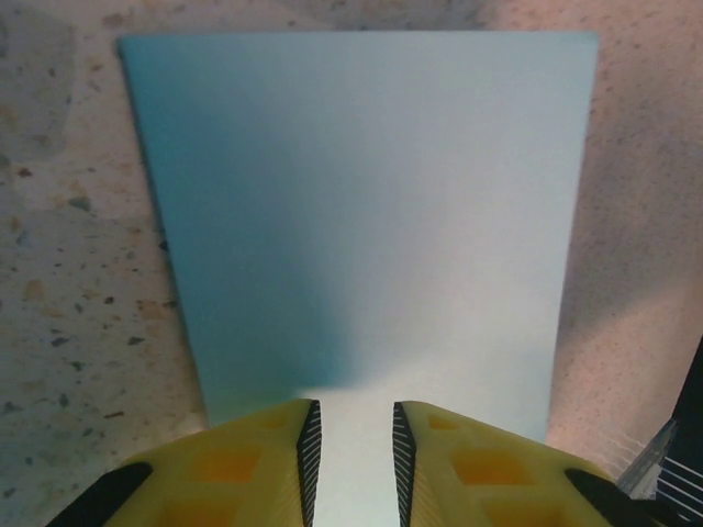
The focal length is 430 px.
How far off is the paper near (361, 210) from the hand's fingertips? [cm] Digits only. 4.7
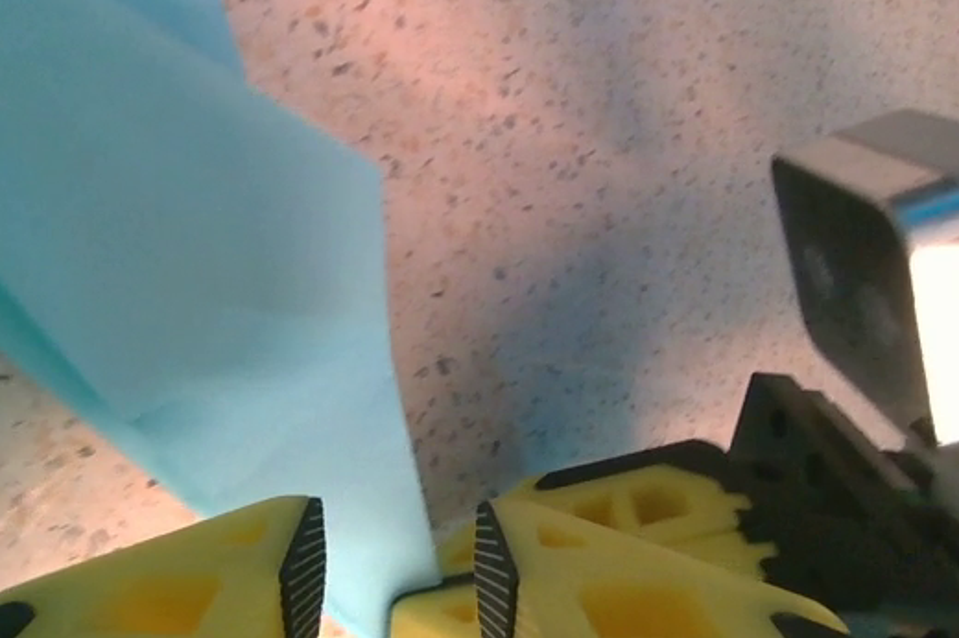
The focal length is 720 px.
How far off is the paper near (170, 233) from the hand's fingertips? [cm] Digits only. 5.8
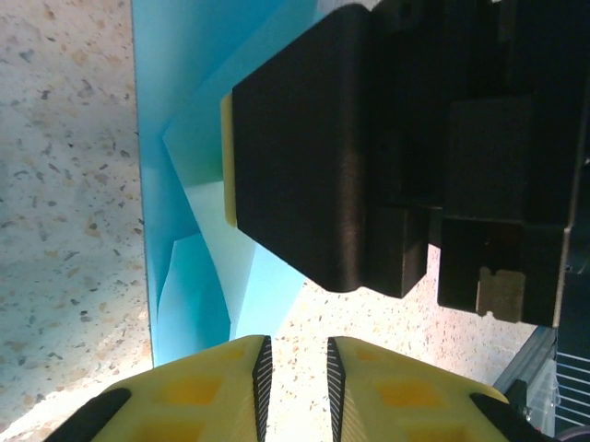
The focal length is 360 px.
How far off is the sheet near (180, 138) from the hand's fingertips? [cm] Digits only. 7.8
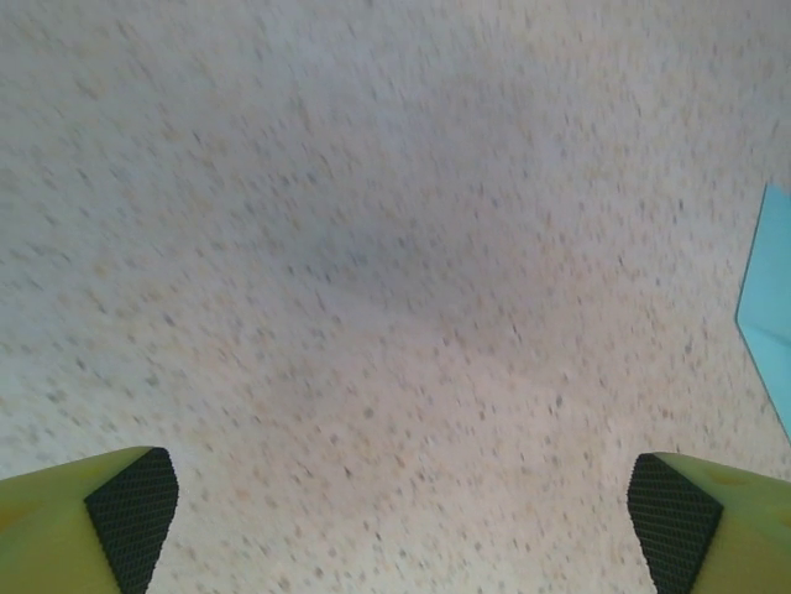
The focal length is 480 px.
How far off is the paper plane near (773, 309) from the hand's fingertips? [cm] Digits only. 28.8
